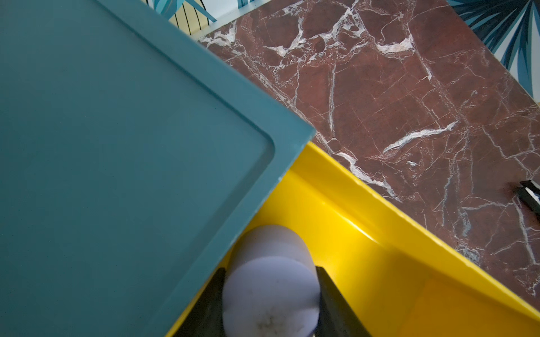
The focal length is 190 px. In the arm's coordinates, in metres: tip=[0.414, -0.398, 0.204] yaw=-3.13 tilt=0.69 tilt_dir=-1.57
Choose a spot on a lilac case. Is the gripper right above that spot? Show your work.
Lilac case: pixel (270, 303)
Where the gripper would land: (269, 274)
Gap right in the image: about 0.000 m
Gap up in the image: about -0.004 m
Image right, in the arm's axes = (cos(yaw), sin(yaw)) = (cos(-3.13), sin(-3.13)) = (-1.000, -0.012)
Image up, in the arm's axes = (-sin(yaw), cos(yaw)) = (0.012, -1.000)
Move = gap right * image right + gap up * image up = 0.000 * (-1.000, -0.012) + (-0.004) * (0.012, -1.000) = (0.000, 0.004) m
Target = tip + move = (0.414, -0.398) + (0.000, 0.004) = (0.414, -0.394) m
Distance to move = sqrt(0.000^2 + 0.004^2) = 0.004 m
Lined up (within 0.02 m)? 0.004 < 0.02, so yes
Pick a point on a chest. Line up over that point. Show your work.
Chest: pixel (116, 145)
Where the gripper would land: (269, 274)
Gap right in the image: about -0.059 m
Gap up in the image: about 0.053 m
Image right, in the arm's axes = (cos(yaw), sin(yaw)) = (cos(-3.13), sin(-3.13)) = (-1.000, -0.012)
Image up, in the arm's axes = (-sin(yaw), cos(yaw)) = (0.012, -1.000)
Move = gap right * image right + gap up * image up = -0.059 * (-1.000, -0.012) + 0.053 * (0.012, -1.000) = (0.060, -0.052) m
Target = tip + move = (0.414, -0.398) + (0.060, -0.052) = (0.474, -0.450) m
Distance to move = sqrt(0.060^2 + (-0.052)^2) = 0.079 m
Lined up before moving (within 0.02 m)? 0.079 >= 0.02, so no
